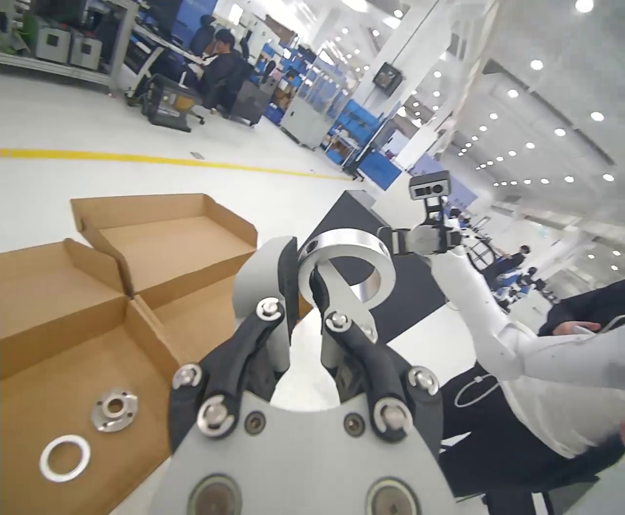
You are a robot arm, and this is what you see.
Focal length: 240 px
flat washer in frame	yes
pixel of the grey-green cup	not visible
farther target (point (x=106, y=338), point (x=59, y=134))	point (x=59, y=134)
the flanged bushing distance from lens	0.30 m
